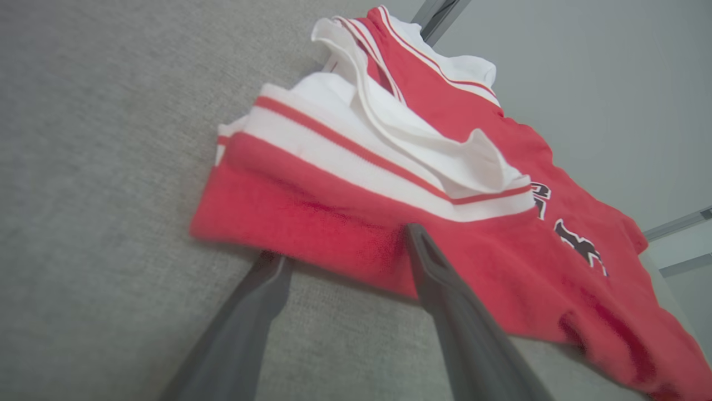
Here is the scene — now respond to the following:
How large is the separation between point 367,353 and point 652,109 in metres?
0.893

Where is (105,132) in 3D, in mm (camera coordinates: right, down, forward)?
(-79, -20, 86)

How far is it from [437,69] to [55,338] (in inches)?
11.04

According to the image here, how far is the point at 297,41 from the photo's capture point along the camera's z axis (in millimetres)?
165

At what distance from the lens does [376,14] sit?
22.1cm

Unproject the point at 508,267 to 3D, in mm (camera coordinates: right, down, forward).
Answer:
(74, 34, 129)

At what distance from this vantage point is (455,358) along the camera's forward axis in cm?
6.5

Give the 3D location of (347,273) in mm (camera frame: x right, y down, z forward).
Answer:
(-2, 28, 98)

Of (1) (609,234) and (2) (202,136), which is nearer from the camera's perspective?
(2) (202,136)

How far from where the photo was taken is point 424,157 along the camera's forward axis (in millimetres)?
124

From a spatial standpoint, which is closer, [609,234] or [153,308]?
[153,308]

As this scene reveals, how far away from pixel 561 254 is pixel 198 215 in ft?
0.588

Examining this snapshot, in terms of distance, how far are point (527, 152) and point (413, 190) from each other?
204mm

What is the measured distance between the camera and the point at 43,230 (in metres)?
0.068

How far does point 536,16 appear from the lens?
20.66 inches

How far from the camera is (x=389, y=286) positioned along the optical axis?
0.350 feet

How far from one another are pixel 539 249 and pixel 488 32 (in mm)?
581

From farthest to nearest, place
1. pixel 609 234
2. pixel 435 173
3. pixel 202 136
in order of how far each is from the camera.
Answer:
pixel 609 234, pixel 435 173, pixel 202 136

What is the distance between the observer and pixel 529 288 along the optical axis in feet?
0.423

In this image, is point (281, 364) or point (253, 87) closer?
point (281, 364)

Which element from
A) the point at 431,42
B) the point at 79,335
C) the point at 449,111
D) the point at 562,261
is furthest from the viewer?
the point at 431,42

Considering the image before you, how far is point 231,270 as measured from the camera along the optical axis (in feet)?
0.284

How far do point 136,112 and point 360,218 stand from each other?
86 millimetres
